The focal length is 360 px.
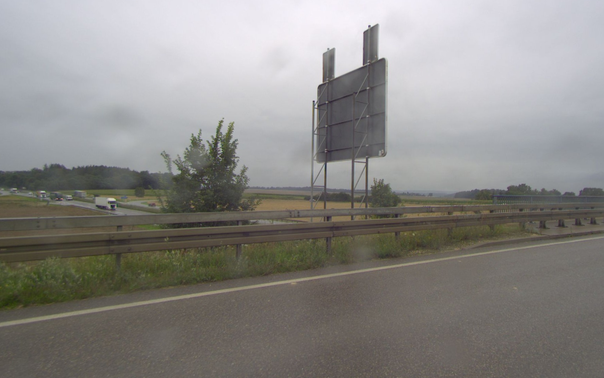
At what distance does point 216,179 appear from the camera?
14193 mm

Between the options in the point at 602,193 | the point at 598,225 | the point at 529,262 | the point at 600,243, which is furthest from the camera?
the point at 602,193

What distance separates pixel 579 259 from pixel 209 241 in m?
7.22

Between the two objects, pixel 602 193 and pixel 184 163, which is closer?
pixel 184 163

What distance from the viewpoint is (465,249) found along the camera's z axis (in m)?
8.07

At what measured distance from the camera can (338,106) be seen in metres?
10.4

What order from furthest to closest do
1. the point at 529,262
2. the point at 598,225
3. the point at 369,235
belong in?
the point at 598,225, the point at 369,235, the point at 529,262

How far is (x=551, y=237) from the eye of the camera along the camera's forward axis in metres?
10.4

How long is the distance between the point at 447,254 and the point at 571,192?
463 inches

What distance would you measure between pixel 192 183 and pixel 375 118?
7.92 m

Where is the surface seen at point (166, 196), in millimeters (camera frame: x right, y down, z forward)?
(-5319, 275, 13957)

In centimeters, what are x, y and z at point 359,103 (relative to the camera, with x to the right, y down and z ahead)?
(156, -224, 974)

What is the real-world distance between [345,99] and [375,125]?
5.14 ft

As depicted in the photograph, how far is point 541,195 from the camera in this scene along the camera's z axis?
47.3ft

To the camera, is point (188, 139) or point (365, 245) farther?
point (188, 139)

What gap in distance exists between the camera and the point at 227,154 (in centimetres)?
1481

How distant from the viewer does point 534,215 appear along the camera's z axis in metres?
11.5

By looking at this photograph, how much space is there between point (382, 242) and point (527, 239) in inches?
187

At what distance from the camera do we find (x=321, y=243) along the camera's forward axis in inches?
296

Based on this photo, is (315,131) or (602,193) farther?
(602,193)

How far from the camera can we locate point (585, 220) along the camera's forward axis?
14107 mm

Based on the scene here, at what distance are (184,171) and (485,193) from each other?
38.1 ft

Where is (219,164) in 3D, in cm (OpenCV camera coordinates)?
(-341, -97, 1466)
